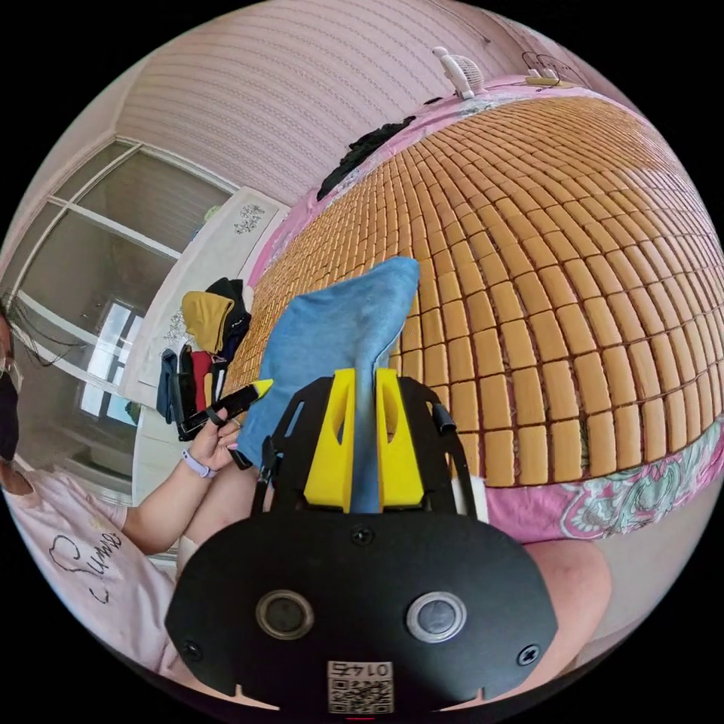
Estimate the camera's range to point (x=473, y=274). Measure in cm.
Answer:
19.8cm.
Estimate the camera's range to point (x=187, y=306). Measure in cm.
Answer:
81.4cm.
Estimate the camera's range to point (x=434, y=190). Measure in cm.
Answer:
30.2cm.
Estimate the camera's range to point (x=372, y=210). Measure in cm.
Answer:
43.7cm.
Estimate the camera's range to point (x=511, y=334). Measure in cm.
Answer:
15.5cm.
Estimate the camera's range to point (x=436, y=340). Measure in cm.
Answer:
20.8cm.
